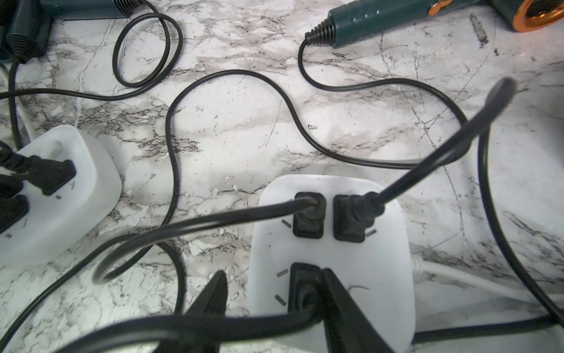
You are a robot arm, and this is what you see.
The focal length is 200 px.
1. In the end effector's frame, what displacement reaches the black plug seen at (302, 223) (centimeters)? No need to be exact. Just the number. Use signs: + is right and up and forward.
2, 1, 3
2. If we only count the gripper's forward direction, how far is the white socket block seen at (63, 215) from the fingertips (centimeters)? No need to be exact. Just the number.
6
3. How far is the white socket block seen at (63, 215) laterally from where the fingertips are (centimeters)? No need to be exact. Just the number. Use signs: + is right.
-17
